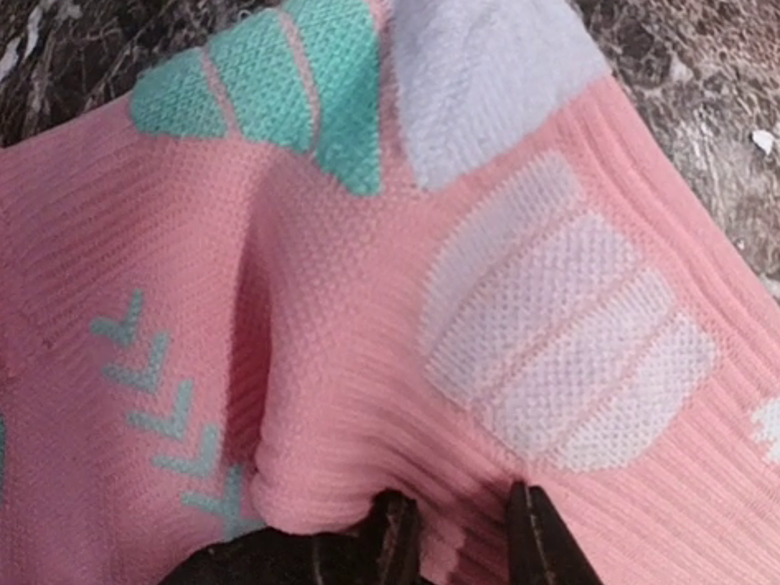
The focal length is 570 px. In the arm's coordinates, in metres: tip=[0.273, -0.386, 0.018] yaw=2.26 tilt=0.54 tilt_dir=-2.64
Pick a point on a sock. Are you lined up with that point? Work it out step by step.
Sock: pixel (375, 243)
Where the gripper would land: (465, 510)
Gap right in the picture: about -0.014 m
Gap up in the picture: about 0.048 m
Picture right, in the arm's axes = (cos(yaw), sin(yaw)) = (cos(2.26), sin(2.26)) = (-0.636, 0.772)
Picture up, in the arm's axes = (-sin(yaw), cos(yaw)) = (-0.772, -0.636)
Move = gap right * picture right + gap up * picture up = -0.014 * (-0.636, 0.772) + 0.048 * (-0.772, -0.636) = (-0.028, -0.041) m
Goal = tip + move = (0.273, -0.386) + (-0.028, -0.041) = (0.245, -0.427) m
Length of the move = sqrt((-0.028)^2 + (-0.041)^2) = 0.050 m
Lined up (within 0.02 m)? 0.050 >= 0.02, so no
